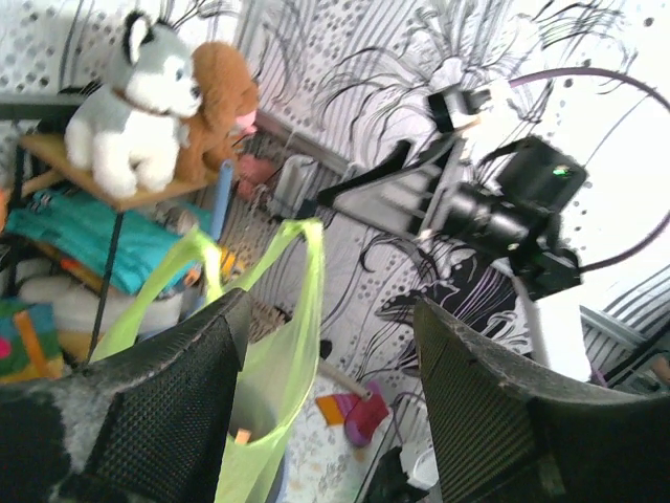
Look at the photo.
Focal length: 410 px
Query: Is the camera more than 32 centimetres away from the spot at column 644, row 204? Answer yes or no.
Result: Yes
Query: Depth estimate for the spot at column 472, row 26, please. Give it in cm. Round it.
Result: 74 centimetres from the camera.
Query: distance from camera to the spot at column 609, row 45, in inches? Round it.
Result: 26 inches or so.
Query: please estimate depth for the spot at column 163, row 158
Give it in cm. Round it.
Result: It's roughly 62 centimetres from the lens.
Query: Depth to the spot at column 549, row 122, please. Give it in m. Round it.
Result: Close to 0.73 metres.
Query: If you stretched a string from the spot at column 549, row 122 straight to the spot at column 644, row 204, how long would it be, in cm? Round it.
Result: That's roughly 22 centimetres.
